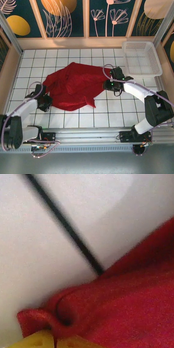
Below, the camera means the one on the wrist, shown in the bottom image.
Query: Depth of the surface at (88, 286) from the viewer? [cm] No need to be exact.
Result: roughly 10 cm
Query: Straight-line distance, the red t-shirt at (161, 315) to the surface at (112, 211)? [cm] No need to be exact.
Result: roughly 5 cm
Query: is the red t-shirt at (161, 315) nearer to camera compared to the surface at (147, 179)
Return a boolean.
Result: false
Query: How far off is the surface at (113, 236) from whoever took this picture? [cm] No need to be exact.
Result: roughly 9 cm
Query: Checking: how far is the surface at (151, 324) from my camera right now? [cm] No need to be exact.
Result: roughly 11 cm
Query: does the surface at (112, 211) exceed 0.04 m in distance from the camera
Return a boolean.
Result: true
